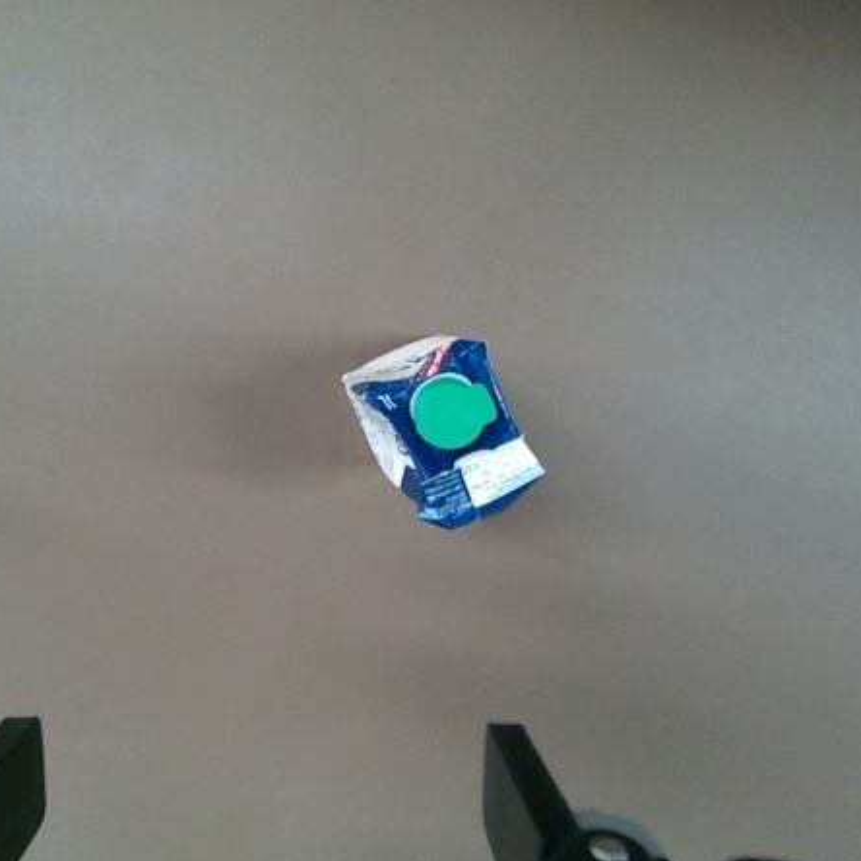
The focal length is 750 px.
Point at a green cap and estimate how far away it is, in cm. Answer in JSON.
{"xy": [452, 408], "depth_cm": 34.0}
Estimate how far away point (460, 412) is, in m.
0.340
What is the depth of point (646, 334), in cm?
51.5
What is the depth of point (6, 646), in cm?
56.9
